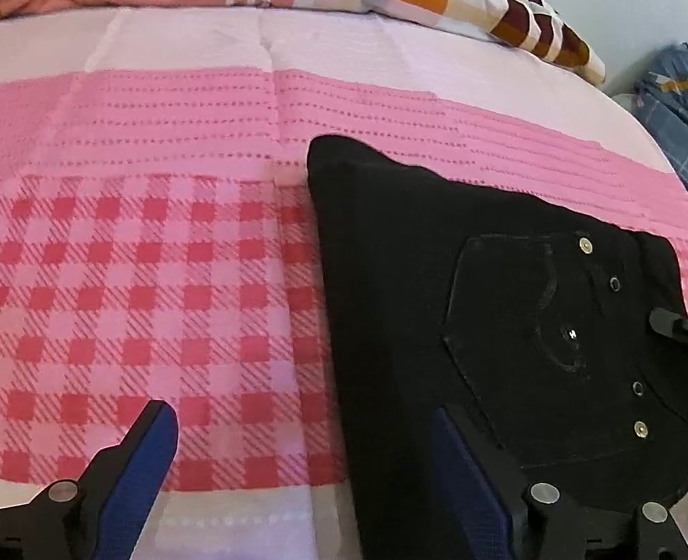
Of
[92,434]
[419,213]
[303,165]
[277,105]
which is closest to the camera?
[92,434]

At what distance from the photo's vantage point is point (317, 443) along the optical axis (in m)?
0.16

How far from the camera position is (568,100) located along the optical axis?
1.545 ft

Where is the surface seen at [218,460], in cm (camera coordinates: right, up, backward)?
(-4.7, -7.0, -14.5)

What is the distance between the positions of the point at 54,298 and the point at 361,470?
15.3 cm

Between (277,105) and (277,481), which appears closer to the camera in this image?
(277,481)

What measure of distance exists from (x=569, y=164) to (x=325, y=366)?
33.4 centimetres

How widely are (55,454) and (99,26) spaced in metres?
0.38

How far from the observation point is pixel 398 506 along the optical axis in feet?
0.43

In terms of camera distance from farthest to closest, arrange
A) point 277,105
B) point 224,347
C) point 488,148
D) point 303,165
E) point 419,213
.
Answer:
point 488,148 → point 277,105 → point 303,165 → point 419,213 → point 224,347

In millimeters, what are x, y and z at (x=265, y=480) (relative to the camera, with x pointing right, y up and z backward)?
(-29, -77, -145)

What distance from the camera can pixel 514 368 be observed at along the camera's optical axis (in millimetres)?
166

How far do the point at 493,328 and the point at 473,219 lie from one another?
0.06 meters

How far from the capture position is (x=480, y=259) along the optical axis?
188 mm

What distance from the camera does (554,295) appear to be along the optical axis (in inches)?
7.57

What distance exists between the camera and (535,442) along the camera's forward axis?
15.1 cm

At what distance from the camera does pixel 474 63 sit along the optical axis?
0.43 metres

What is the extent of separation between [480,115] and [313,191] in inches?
9.13

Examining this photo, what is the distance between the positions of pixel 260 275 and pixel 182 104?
150 millimetres

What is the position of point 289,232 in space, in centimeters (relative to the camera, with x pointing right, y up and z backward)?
(-2.8, 2.5, -21.6)

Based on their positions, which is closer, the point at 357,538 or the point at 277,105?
the point at 357,538

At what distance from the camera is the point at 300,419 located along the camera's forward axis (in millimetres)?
162

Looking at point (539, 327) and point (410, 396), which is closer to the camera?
point (410, 396)
